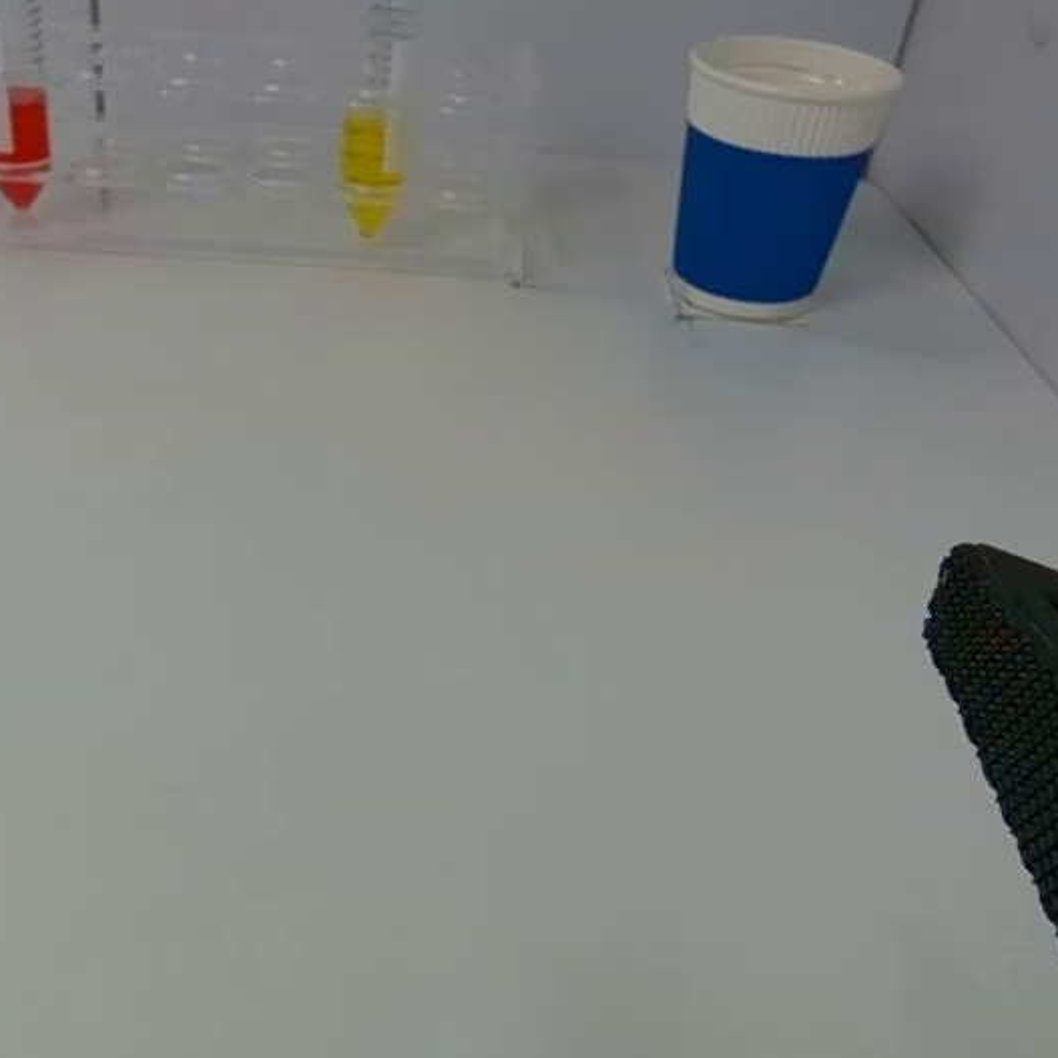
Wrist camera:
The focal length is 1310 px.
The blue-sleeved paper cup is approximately 0.062 m in width.
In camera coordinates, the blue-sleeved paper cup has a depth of 0.459 m.
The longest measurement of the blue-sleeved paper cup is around 0.109 m.
